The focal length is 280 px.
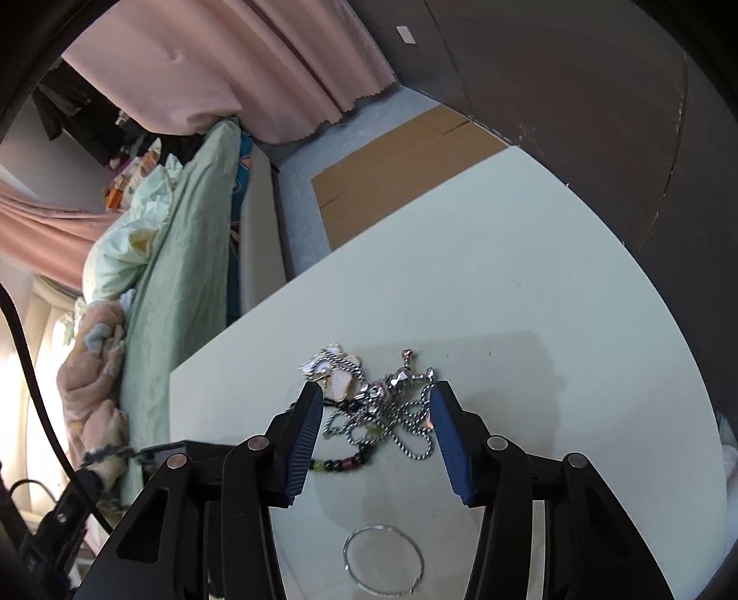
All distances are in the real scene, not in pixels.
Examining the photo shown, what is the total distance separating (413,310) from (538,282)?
7.3 cm

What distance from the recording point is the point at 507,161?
0.542 ft

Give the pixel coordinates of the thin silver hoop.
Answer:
(383, 565)

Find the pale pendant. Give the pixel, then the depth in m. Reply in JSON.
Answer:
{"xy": [332, 369], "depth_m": 0.174}

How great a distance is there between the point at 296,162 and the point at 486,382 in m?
1.47

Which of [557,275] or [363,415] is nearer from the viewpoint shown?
[557,275]

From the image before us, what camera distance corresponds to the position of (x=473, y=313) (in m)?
0.15

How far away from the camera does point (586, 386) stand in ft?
0.34

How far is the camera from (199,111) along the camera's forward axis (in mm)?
797

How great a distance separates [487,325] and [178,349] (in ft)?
1.28

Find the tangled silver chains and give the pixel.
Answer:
(392,415)

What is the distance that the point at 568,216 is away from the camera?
0.13 meters

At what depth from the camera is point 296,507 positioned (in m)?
0.15

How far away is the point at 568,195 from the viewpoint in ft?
0.44

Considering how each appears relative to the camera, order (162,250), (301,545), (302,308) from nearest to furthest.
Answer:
(301,545) → (302,308) → (162,250)

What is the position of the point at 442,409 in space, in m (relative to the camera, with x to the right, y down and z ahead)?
(0.024, 0.032, 0.093)

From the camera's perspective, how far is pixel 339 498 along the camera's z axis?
14.2 centimetres

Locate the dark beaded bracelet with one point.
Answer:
(341,461)

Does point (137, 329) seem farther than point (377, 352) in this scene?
Yes

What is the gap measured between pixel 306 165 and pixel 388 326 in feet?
4.28

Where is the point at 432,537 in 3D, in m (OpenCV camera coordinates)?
(0.031, 0.112, 0.111)
